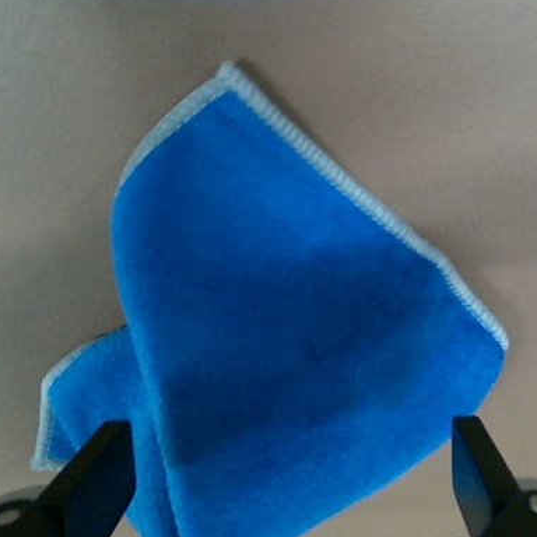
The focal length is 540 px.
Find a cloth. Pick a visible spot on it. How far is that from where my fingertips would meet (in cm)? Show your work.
Where the fingertips would meet: pixel (294, 425), depth ≈ 16.4 cm
Cloth: pixel (301, 348), depth ≈ 17.8 cm
Ahead = object depth - fingertip depth = 17.8 - 16.4 = 1.4 cm
Right of the fingertips ≈ 0.1 cm
Down from the fingertips ≈ -2.0 cm
Straight-line distance = √(ahead² + right² + down²) = √(1.4² + 0.1² + (-2.0)²) = 2.4 cm
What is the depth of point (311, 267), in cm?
18.9
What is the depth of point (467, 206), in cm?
19.2
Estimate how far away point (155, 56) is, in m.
0.169
